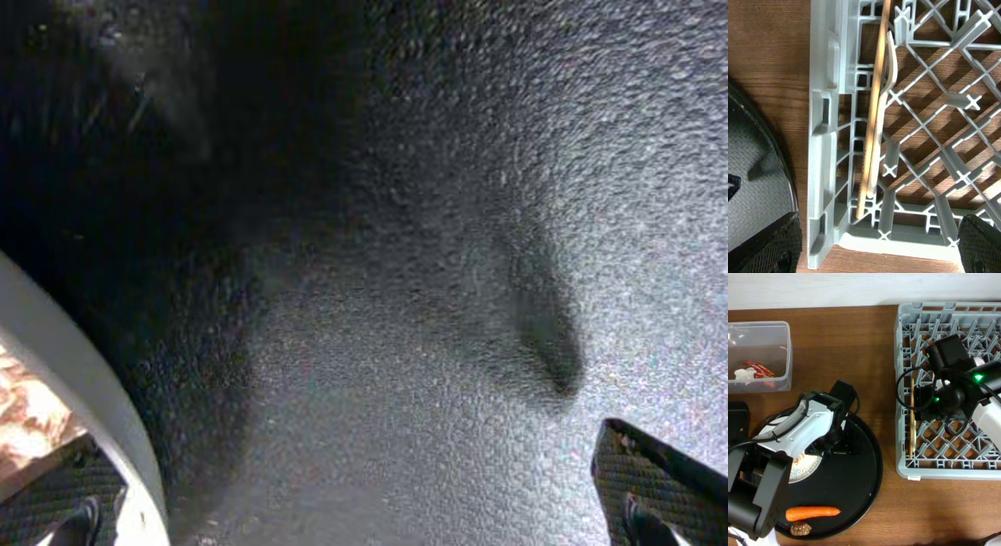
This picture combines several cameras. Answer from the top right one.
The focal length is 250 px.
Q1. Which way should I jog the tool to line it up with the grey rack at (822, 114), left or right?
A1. left

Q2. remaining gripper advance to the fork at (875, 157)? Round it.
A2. about 0.14 m

